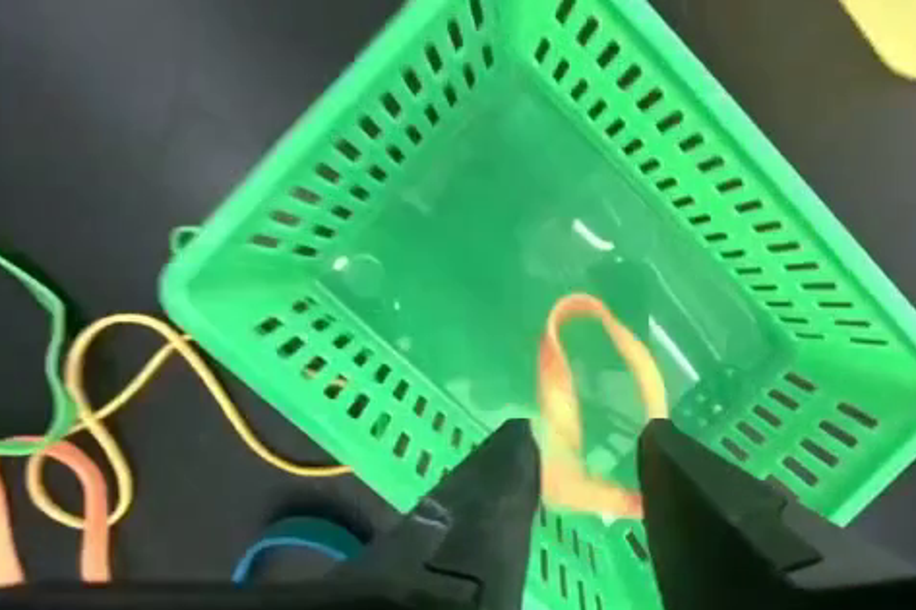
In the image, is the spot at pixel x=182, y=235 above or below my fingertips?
above
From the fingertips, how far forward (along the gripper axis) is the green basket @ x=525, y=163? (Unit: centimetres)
9.2
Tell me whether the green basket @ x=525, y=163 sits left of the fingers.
yes
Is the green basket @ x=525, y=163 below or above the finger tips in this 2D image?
above
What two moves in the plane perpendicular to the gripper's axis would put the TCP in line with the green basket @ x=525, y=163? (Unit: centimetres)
left: 1.4, then up: 4.1
